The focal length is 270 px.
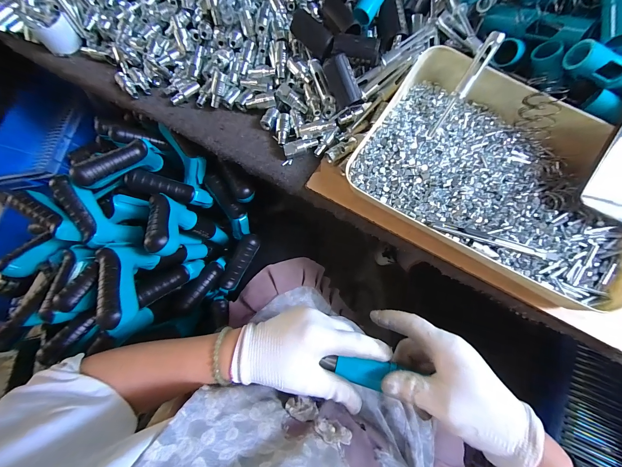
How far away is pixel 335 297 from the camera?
0.680 metres

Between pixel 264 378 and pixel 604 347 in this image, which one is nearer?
pixel 264 378

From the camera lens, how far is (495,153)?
356 millimetres

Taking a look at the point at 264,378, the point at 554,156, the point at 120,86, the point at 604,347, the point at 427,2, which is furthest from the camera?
the point at 120,86

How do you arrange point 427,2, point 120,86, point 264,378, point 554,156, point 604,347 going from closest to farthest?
point 264,378, point 604,347, point 554,156, point 427,2, point 120,86

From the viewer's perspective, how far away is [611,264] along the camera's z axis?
0.987ft

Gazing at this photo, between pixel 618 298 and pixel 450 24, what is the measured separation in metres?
0.383

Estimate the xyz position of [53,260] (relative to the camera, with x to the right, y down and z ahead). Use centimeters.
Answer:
(-48.1, 5.1, 50.9)

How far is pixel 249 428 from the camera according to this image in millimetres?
234

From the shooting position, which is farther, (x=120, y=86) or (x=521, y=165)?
(x=120, y=86)

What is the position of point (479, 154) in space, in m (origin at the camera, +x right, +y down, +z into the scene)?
(0.219, -0.102, 0.354)

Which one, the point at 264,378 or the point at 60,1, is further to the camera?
the point at 60,1

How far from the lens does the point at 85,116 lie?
686mm

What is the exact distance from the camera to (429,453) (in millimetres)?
403

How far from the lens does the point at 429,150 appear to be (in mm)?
353

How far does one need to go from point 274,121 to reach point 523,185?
35.2 centimetres

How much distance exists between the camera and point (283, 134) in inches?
16.24

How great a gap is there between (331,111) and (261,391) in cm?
37.3

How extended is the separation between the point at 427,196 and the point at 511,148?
15.0cm

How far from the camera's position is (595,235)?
318 mm

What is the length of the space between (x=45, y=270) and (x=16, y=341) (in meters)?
0.139

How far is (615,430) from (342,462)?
613 millimetres

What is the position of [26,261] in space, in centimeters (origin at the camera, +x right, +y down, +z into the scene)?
(-48.3, 4.7, 46.3)
